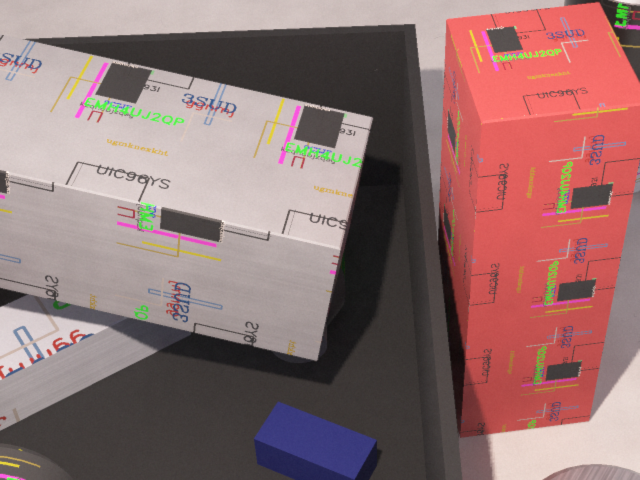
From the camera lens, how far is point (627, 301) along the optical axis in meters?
0.690

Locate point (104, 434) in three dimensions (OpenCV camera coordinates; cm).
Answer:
(-11.3, 10.2, 63.7)

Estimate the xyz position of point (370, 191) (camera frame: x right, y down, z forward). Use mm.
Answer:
(32, -30, 759)

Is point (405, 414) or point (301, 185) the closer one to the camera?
point (301, 185)

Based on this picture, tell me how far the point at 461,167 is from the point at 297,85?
19.6 centimetres

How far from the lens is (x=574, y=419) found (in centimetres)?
63.0

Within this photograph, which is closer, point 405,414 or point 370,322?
point 405,414

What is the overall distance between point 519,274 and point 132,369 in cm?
23.5

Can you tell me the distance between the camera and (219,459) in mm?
623

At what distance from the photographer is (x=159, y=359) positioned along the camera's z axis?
0.671 metres

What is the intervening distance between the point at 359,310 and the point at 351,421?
7.7 cm

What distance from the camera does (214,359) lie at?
2.197 ft

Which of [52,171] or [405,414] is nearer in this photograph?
[52,171]

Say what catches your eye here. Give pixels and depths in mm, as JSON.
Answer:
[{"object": "block", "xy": [313, 447], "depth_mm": 599}]

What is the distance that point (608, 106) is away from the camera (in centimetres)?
48.1

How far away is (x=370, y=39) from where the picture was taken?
0.682 metres

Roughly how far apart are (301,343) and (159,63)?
0.654ft

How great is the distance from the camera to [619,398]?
64.3 cm
